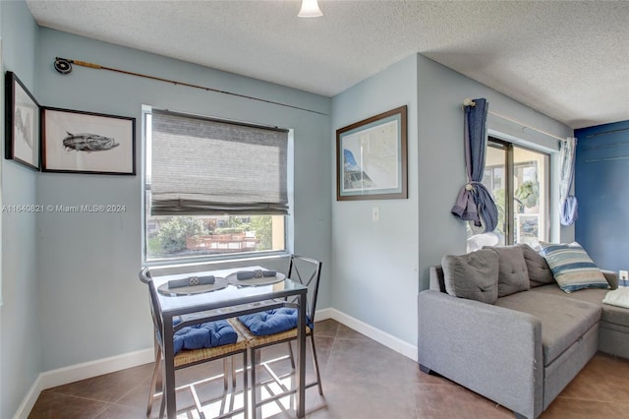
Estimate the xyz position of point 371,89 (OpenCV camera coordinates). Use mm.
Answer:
(535, -1130, 2779)

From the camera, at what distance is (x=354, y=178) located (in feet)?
9.77

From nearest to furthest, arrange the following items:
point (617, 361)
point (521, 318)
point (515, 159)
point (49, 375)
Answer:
point (521, 318)
point (49, 375)
point (617, 361)
point (515, 159)

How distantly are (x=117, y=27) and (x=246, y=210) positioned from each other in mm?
1633

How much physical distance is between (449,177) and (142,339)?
2.85m

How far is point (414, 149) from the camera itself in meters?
2.37

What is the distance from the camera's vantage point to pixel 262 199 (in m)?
2.88

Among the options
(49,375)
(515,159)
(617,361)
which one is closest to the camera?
(49,375)

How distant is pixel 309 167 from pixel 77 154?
1945 millimetres

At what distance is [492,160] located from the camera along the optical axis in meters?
3.54

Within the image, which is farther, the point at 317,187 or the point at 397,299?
the point at 317,187

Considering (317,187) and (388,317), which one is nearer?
(388,317)

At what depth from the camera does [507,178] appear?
373cm

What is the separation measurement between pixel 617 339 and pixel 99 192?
13.6 feet

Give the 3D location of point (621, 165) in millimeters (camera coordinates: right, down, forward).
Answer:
(4219, -601, 4035)

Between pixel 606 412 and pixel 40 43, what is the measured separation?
429cm

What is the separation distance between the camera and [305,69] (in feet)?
8.55

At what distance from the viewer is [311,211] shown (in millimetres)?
3160

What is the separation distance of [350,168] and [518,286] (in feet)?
6.14

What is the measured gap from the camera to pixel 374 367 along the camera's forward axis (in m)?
2.25

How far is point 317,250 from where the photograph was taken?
3.20 meters

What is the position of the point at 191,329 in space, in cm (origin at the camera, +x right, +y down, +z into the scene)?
(-68, 66, 161)

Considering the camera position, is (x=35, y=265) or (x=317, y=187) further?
(x=317, y=187)
